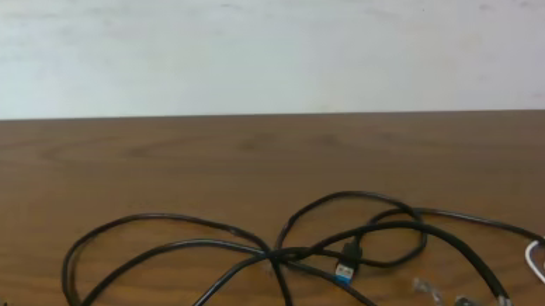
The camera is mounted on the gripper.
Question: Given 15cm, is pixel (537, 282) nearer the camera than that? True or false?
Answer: false

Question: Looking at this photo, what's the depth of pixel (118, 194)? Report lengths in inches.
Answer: The camera is 17.2in from pixel (118, 194).

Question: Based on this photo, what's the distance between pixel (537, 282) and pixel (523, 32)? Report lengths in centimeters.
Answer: I get 36.1cm.

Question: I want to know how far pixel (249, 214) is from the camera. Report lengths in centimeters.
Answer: About 41.3cm from the camera.

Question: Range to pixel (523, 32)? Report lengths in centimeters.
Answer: Looks like 60.0cm.

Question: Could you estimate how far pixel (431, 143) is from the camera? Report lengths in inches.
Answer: 21.4in.

